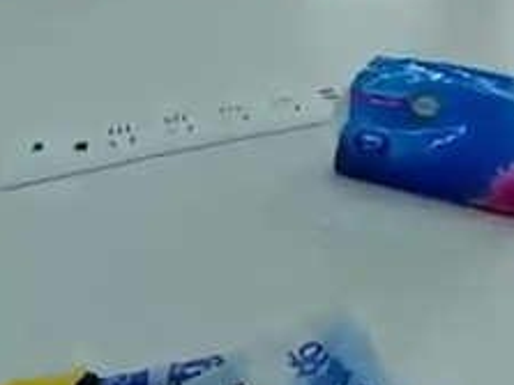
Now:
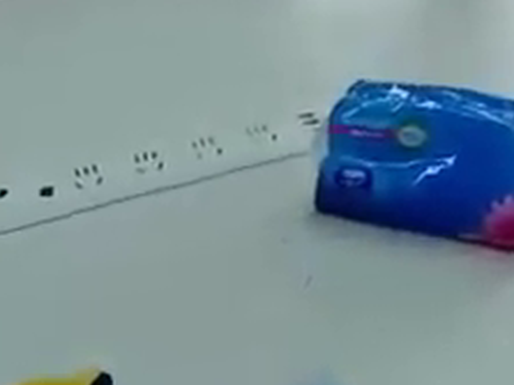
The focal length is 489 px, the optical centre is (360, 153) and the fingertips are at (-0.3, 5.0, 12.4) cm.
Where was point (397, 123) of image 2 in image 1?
[413, 94]
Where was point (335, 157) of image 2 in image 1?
[355, 124]
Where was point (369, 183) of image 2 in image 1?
[386, 148]
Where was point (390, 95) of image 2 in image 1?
[408, 70]
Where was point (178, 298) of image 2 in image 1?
[205, 242]
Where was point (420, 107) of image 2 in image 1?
[435, 80]
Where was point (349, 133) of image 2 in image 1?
[369, 102]
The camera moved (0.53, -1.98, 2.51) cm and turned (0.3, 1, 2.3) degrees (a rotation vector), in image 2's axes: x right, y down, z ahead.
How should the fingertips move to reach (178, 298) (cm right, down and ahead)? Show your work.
Same point in image 1: (205, 242)
Lens distortion: too large to triangulate
Depth ~ 22.1 cm
Right of the camera ~ -8.9 cm
Down from the camera ~ 7.1 cm
From the fingertips = (right, down, depth) - fingertips = (-8.9, 7.1, 22.1) - (-0.3, 5.0, 12.4) = (-8.6, 2.1, 9.7) cm
Between the fingers? no
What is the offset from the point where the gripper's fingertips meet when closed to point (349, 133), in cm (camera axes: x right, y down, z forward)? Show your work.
Same point in image 1: (369, 102)
Lens distortion: small
With the camera's turn undone = (369, 102) rotated by (-0.3, -1, -2.3) degrees = (358, 104)
Disparity in y = 104 - 133 = -29 px
Pixels from centre = 104 - 153 = -49 px
Depth = (focal length * move down - pixels from centre * move ahead) / disparity = (489 * (-1.98) - (-49) * 2.51) / (-29) = (-968.22 - (-122.99)) / (-29) = -845.23 / (-29) = 29.1 cm
Right of the camera = (x - centre x) * depth / focal length = (349 - 360) * 29.1 / 489 = -0.7 cm
Down from the camera = (y - centre y) * depth / focal length = (133 - 153) * 29.1 / 489 = -1.2 cm
From the fingertips = (right, down, depth) - fingertips = (-0.7, -1.2, 29.1) - (-0.3, 5.0, 12.4) = (-0.4, -6.2, 16.7) cm
Between the fingers? no
